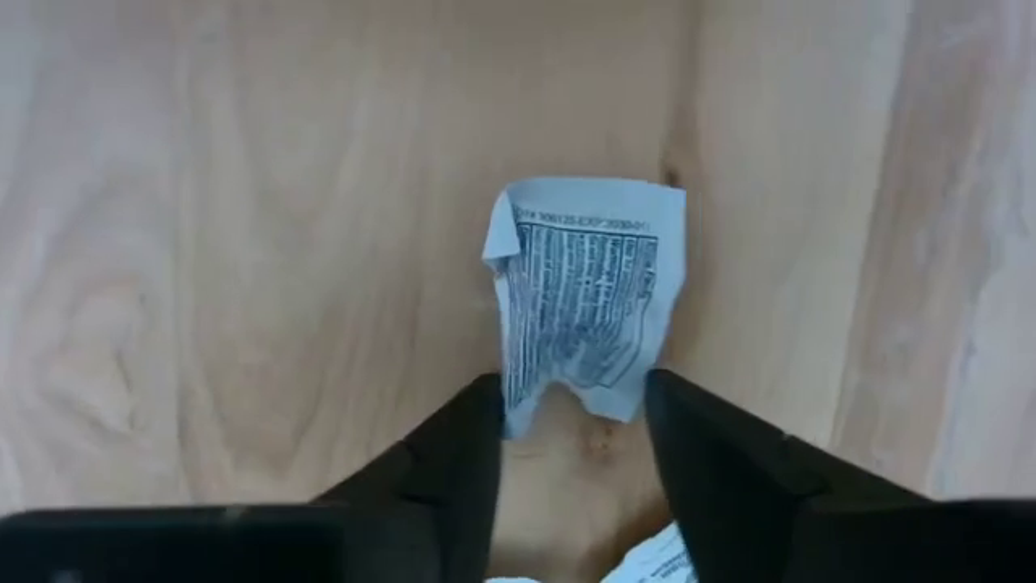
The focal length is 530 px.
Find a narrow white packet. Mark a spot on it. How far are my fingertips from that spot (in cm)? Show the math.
Where the fingertips would meet: at (571, 387), depth ≈ 11.0 cm
Narrow white packet: at (585, 253), depth ≈ 9.3 cm
Forward = object depth - fingertip depth = 9.3 - 11.0 = -1.7 cm
Right of the fingertips ≈ 0.1 cm
Down from the fingertips ≈ -2.7 cm
Distance = √(forward² + right² + down²) = √((-1.7)² + 0.1² + (-2.7)²) = 3.2 cm
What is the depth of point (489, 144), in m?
0.095
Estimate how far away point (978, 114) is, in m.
0.103
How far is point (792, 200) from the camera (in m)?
0.102
